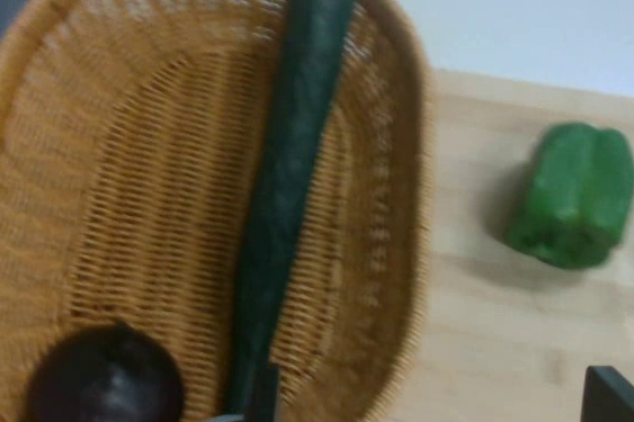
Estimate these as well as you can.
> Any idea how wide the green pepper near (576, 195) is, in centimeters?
The green pepper near (576, 195): about 6.2 centimeters.
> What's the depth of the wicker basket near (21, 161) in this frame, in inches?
Estimated at 16.6 inches.
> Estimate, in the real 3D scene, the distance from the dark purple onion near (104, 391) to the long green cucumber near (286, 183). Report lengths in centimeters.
The distance is about 14.9 centimeters.
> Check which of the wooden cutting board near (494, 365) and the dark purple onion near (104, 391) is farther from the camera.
Looks like the wooden cutting board.
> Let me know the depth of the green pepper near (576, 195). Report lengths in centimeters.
39.4 centimeters from the camera.
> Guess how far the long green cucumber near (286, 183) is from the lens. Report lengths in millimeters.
382 millimeters.
